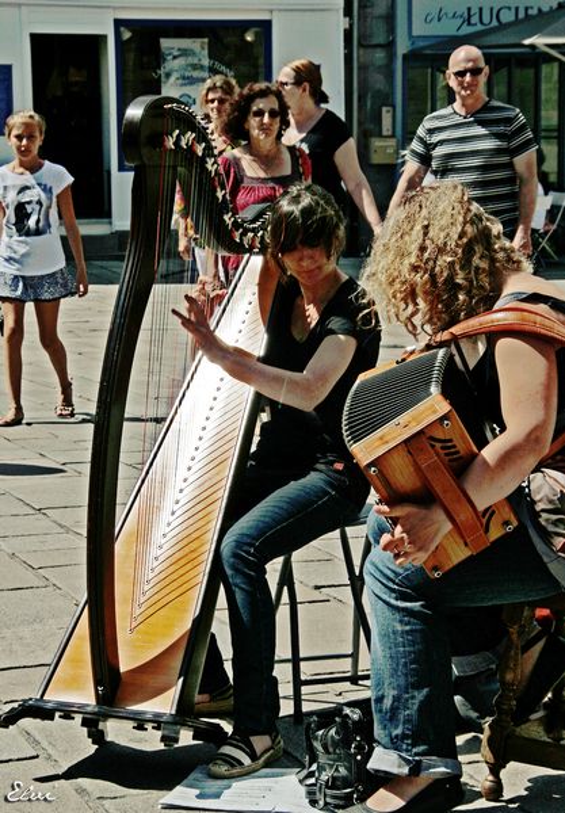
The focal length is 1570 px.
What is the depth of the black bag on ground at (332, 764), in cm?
357.8
